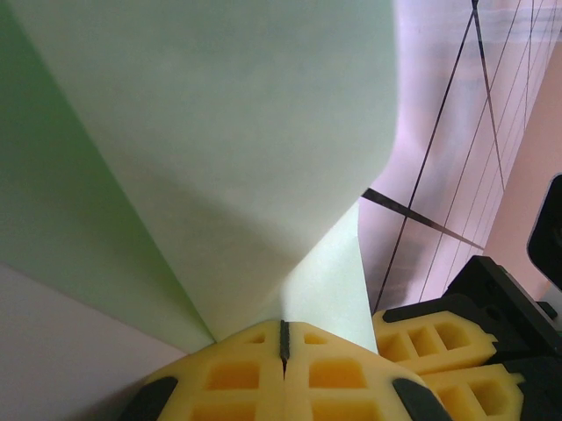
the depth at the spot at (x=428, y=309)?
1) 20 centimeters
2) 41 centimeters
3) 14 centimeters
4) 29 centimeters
3) 14 centimeters
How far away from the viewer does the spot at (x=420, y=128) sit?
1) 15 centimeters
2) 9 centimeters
1) 15 centimeters
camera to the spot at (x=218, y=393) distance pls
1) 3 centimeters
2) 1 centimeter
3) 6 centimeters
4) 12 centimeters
3) 6 centimeters
